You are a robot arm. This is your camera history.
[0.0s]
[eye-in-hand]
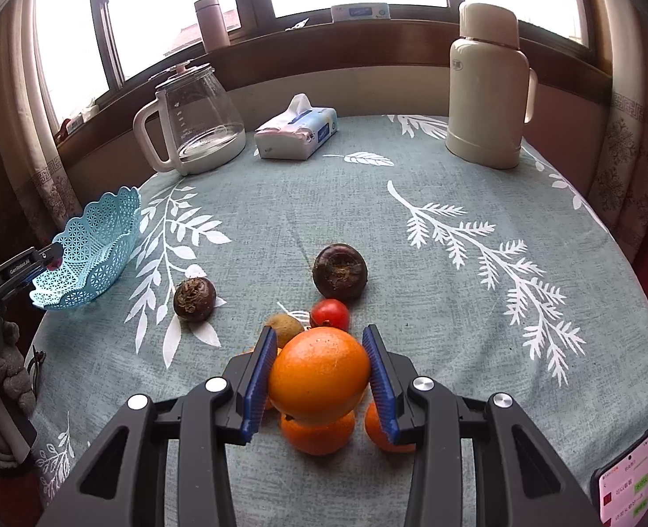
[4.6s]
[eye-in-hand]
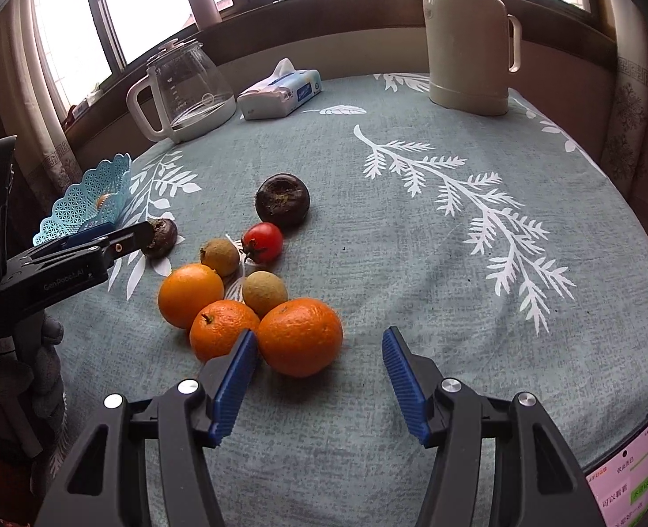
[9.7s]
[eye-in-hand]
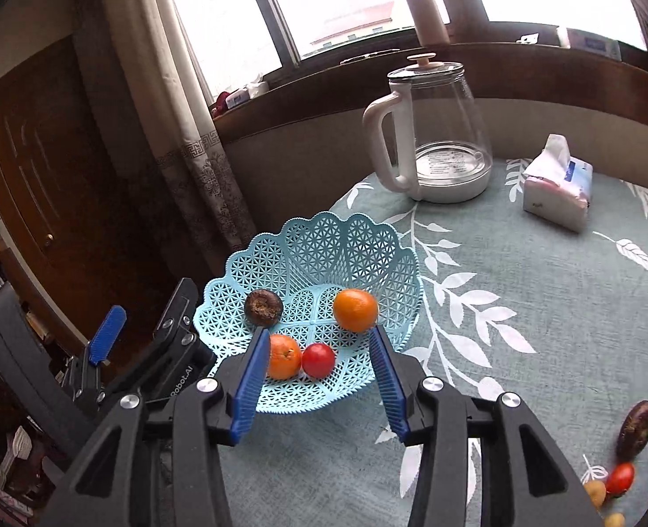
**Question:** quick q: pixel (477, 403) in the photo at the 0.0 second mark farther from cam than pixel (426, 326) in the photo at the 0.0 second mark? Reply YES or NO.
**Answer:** NO

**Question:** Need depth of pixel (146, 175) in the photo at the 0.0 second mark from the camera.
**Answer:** The depth is 0.690 m.

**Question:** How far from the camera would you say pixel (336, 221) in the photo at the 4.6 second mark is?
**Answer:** It's roughly 0.194 m from the lens.

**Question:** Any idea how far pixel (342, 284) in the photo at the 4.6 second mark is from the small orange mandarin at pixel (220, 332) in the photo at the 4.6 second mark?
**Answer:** That's roughly 0.075 m.

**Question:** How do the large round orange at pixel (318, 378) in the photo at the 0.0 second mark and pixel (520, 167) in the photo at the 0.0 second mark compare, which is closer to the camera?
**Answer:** the large round orange at pixel (318, 378) in the photo at the 0.0 second mark

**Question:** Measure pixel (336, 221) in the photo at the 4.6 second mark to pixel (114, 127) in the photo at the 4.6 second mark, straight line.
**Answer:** It's about 0.943 m.

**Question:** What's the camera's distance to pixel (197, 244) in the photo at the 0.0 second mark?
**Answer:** I'd estimate 0.285 m.

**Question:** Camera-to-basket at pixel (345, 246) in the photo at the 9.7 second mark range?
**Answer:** Estimated at 0.295 m.

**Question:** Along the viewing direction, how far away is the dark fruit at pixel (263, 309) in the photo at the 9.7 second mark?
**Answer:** About 0.269 m.

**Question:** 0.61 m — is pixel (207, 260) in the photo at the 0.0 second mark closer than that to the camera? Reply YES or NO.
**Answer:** YES

